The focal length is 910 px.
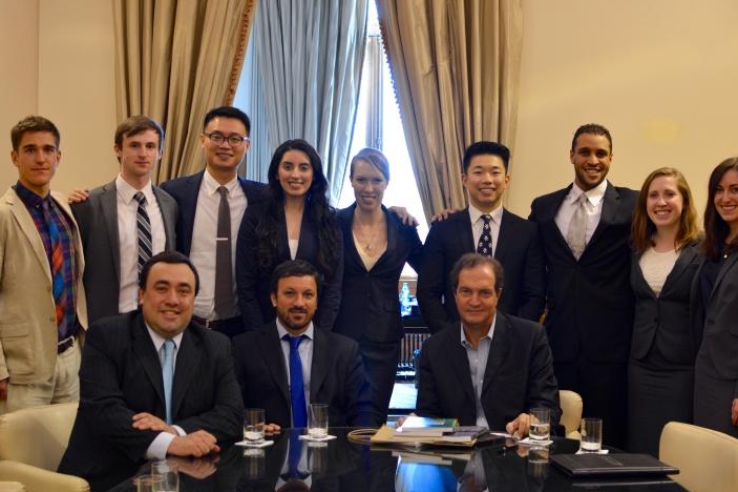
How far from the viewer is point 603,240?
3.88 m

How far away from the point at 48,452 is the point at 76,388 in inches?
34.8

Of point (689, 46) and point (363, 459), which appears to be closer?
point (363, 459)

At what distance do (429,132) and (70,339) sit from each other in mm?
2634

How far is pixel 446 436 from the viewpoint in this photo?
8.63 feet

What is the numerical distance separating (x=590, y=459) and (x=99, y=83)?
4.29 m

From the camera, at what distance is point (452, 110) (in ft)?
18.1

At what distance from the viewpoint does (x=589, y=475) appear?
2.25 metres

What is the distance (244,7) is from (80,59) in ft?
3.50

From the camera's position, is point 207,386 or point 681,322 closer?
point 207,386

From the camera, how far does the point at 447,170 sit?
551cm

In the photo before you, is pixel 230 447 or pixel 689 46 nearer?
pixel 230 447

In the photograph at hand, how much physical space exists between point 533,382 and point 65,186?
140 inches

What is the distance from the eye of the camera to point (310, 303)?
3.35m

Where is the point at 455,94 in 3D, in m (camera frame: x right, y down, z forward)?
(0.53, -0.93, 5.54)

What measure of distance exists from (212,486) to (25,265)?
1.71m

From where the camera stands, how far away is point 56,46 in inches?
222

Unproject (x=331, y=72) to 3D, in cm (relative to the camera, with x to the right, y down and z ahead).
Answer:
(-24, -111, 582)

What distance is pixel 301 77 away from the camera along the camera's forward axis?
230 inches

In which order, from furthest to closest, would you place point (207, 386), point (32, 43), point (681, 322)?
point (32, 43) > point (681, 322) > point (207, 386)

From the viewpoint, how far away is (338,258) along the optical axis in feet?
12.5

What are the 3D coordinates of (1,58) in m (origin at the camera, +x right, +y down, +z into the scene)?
(-2.06, -1.05, 5.11)

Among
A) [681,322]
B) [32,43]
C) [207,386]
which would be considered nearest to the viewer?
[207,386]
